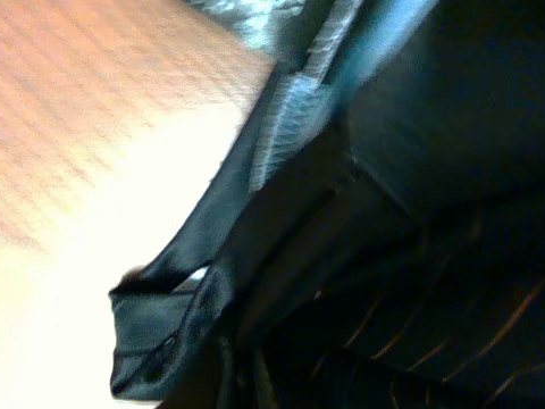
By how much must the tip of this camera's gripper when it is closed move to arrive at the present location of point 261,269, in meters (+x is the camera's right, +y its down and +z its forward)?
(0.005, -0.015, 0.011)

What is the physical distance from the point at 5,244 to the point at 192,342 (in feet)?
0.225

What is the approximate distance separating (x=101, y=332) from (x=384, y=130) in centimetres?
10.6

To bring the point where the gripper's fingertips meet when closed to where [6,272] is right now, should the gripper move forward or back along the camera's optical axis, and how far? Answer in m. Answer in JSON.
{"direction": "forward", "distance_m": 0.021}

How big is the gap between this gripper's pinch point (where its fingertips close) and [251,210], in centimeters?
3.4

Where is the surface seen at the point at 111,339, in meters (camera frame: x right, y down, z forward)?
(-0.054, 0.045, 0.118)

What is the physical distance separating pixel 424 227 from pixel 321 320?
3.8 cm

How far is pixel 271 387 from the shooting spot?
2.40 inches

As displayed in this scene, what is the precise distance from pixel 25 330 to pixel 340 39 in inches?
5.35

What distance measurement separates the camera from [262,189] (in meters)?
0.102

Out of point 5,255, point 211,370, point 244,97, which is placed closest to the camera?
point 211,370

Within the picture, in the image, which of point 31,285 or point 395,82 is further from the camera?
point 31,285

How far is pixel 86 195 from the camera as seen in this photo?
0.102 meters

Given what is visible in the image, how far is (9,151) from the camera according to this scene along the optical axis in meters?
0.101

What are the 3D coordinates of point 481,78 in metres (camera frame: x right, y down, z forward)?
(0.046, -0.028, 0.084)

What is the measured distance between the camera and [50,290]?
115 millimetres

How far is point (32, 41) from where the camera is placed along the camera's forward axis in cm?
9.1

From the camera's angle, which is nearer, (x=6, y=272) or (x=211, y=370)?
(x=211, y=370)

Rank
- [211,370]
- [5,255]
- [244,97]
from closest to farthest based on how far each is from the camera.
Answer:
[211,370], [244,97], [5,255]

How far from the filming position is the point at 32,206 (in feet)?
0.347

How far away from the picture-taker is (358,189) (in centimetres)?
9.7

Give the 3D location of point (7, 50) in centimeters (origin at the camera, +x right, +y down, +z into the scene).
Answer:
(-7.1, -4.1, 9.2)

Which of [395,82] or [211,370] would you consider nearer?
[211,370]

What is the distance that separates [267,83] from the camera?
0.294 feet

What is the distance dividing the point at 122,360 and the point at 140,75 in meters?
0.093

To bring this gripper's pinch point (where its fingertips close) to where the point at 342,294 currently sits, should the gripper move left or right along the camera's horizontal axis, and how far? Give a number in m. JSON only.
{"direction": "right", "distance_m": 0.028}
